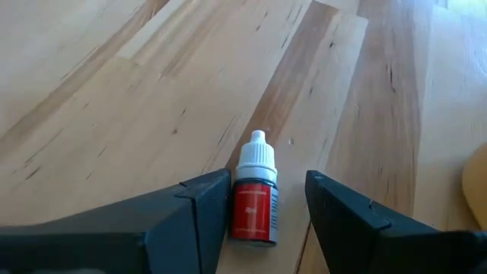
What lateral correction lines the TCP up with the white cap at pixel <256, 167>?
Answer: 0.7 centimeters left.
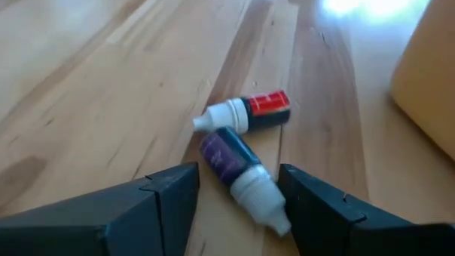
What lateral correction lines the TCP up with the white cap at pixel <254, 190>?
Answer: 0.4 centimeters right.
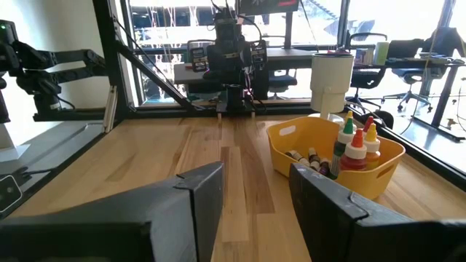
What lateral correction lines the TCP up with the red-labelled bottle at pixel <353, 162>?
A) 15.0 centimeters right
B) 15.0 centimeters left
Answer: A)
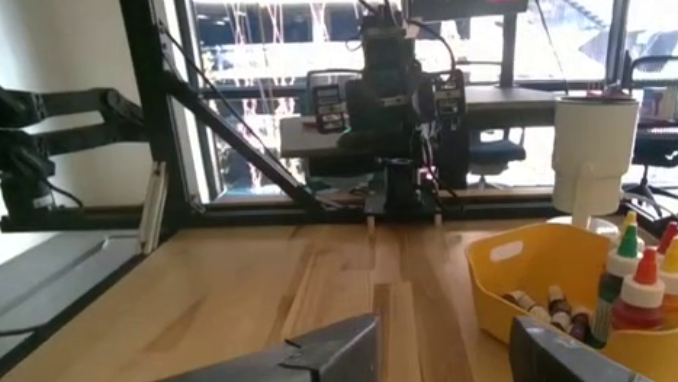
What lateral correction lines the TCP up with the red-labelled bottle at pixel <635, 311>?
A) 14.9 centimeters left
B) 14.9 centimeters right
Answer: B)
